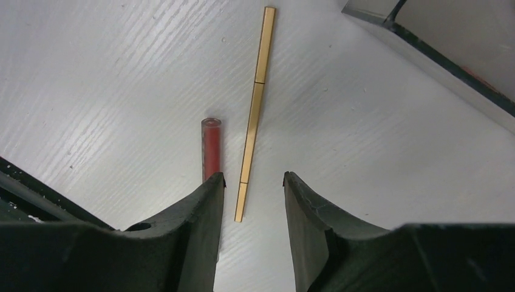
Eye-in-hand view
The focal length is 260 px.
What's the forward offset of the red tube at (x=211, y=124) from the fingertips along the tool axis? Around 3.7 centimetres.
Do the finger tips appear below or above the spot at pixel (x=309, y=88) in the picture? Below.
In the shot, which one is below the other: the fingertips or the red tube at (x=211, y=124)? The fingertips.
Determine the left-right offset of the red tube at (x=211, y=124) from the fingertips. 2.7 centimetres to the left.
